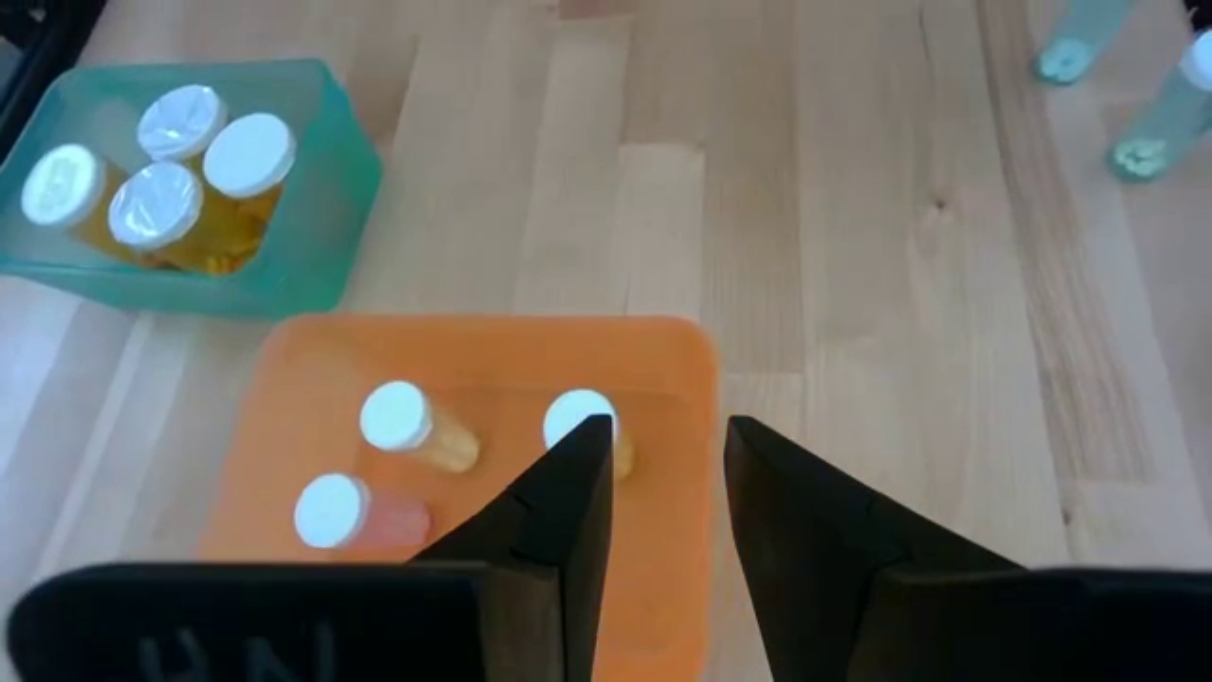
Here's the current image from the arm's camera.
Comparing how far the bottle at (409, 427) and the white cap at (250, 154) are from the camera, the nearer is the bottle.
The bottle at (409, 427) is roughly 22 mm across.
